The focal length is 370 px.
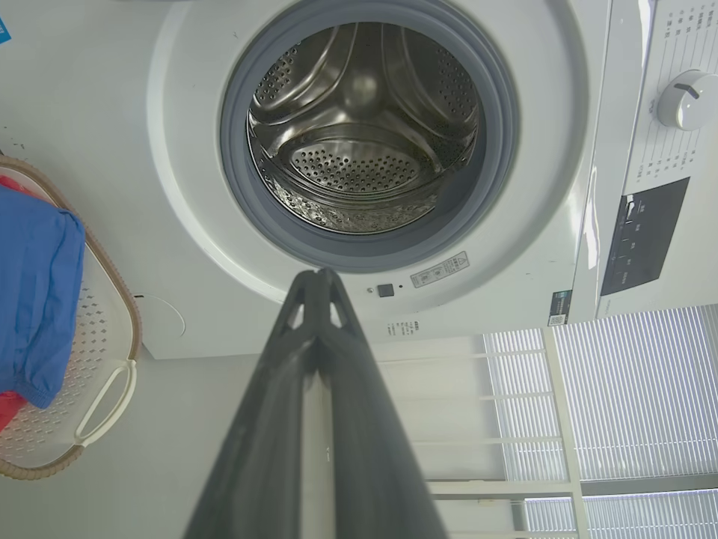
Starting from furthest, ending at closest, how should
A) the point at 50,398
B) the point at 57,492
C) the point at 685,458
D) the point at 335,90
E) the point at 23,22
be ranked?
the point at 685,458 > the point at 335,90 > the point at 57,492 > the point at 50,398 > the point at 23,22

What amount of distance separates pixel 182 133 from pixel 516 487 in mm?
2124

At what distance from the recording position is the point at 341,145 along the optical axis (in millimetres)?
819

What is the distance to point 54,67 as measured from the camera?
0.354 metres

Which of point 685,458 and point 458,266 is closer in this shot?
point 458,266

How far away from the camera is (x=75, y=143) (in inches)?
15.99

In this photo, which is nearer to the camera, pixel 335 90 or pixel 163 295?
pixel 163 295

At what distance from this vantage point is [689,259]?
52.4 cm

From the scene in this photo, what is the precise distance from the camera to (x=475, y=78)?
1.270ft

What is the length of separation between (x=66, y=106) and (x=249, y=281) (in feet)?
1.031

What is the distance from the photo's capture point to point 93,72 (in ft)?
1.174

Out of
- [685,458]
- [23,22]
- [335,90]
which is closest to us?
[23,22]

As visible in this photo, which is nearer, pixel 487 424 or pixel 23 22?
pixel 23 22

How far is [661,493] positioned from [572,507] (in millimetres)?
437

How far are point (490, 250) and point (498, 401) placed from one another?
1.681m

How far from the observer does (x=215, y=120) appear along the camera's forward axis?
40.9cm

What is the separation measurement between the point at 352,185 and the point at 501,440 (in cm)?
163.5

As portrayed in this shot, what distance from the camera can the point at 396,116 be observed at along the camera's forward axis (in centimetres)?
77.2

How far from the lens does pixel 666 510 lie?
1.800m

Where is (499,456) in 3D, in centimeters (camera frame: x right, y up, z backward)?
(68.7, -92.3, -189.1)

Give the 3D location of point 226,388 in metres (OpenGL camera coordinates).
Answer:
(-0.354, -0.316, -0.949)

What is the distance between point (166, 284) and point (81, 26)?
347 millimetres

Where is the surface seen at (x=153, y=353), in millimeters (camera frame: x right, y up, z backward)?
(-385, -159, -653)
